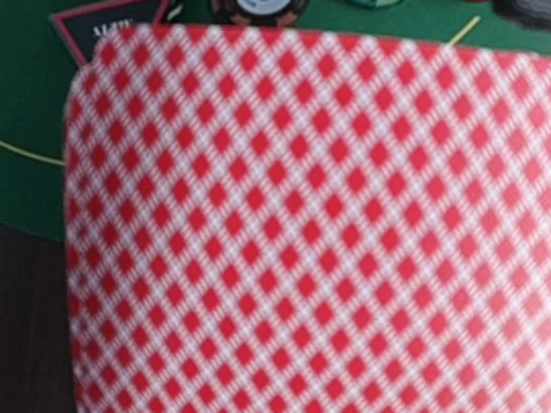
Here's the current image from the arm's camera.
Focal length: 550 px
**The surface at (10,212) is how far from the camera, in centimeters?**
~24.7 centimeters

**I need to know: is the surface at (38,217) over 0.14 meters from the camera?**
yes

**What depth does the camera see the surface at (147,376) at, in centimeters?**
~5.8 centimeters

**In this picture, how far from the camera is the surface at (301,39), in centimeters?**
~5.2 centimeters

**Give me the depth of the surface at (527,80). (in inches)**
~1.9 inches

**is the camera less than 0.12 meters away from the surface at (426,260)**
yes

